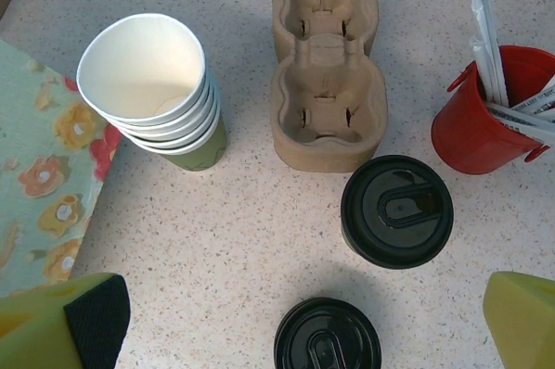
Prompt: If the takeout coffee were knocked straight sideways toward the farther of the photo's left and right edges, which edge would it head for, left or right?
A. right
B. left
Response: B

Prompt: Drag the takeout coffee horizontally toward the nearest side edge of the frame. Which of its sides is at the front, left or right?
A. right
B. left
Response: A

